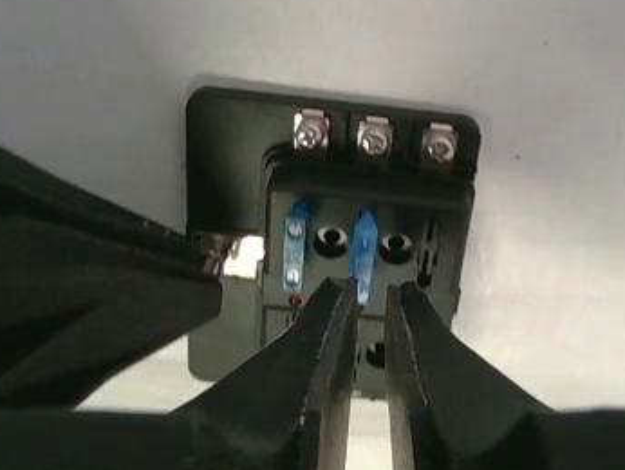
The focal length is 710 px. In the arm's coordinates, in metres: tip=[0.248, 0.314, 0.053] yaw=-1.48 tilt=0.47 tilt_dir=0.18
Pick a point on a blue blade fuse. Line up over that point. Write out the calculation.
Blue blade fuse: pixel (365, 243)
Spot straight below the gripper: (361, 260)
Offset right in the picture ≈ 0.000 m
Offset up in the picture ≈ 0.005 m
Picture right, in the arm's axes = (cos(yaw), sin(yaw)) = (cos(-1.48), sin(-1.48)) = (0.091, -0.996)
Picture up, in the arm's axes = (-sin(yaw), cos(yaw)) = (0.996, 0.091)
Move = offset right · picture right + offset up · picture up = 0.000 · (0.091, -0.996) + 0.005 · (0.996, 0.091) = (0.005, 0.000) m
Target = tip + move = (0.248, 0.314) + (0.005, 0.000) = (0.253, 0.314) m
Length of the move = √(0.005² + 0.000²) = 0.005 m
Lined up before moving (within 0.02 m)? 0.005 < 0.02, so yes
